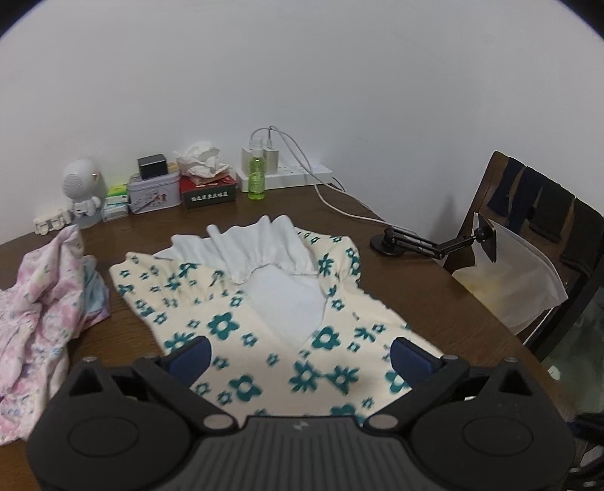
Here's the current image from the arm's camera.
Please tell me the depth of the pale tin seen at (153, 194) as seen from the camera. I need it in mm.

468

Does the green bottle seen at (257, 175) or the black articulated holder seen at (427, 241) sit farther from the camera?

green bottle

Please determine whether the white plastic bag seen at (517, 275) is closer to the camera than the dark wood-grain table seen at (378, 272). True or false?

false

